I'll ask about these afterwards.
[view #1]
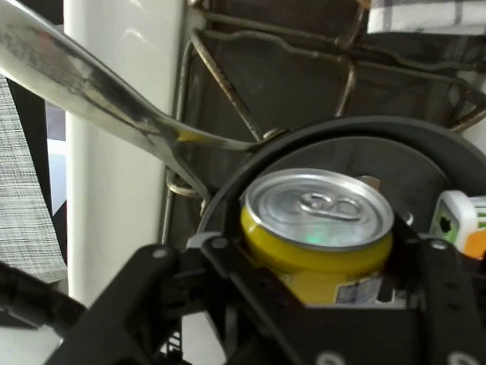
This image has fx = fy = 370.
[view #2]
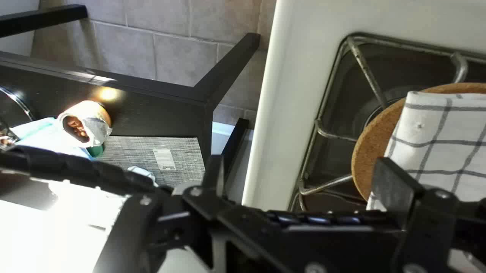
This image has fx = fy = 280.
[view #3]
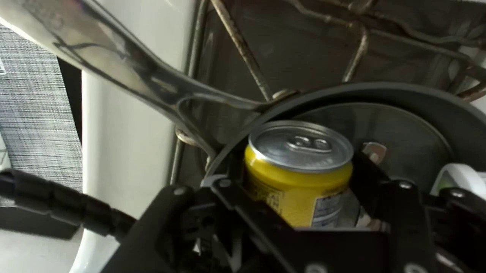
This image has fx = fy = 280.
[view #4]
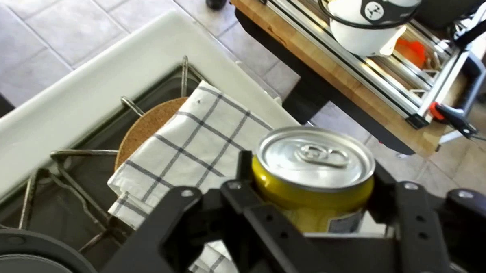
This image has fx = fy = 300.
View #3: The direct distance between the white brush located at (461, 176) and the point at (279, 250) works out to 5.8 inches.
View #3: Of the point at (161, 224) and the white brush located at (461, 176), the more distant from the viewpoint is the white brush located at (461, 176).
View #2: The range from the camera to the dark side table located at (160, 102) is 23.1 inches.
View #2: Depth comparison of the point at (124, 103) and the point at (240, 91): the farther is the point at (240, 91).
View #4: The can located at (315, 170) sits 5.2 inches from the camera.
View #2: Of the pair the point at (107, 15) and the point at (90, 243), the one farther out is the point at (107, 15).
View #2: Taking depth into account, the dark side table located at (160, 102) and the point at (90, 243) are 21.8 inches apart.
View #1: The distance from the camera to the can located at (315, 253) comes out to 4.7 inches.
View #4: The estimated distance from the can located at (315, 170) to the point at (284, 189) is 0.7 inches.
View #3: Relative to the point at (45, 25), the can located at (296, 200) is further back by 1.3 inches.
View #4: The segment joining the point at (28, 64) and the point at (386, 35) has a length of 56.1 inches.
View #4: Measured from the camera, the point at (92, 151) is 13.3 inches away.
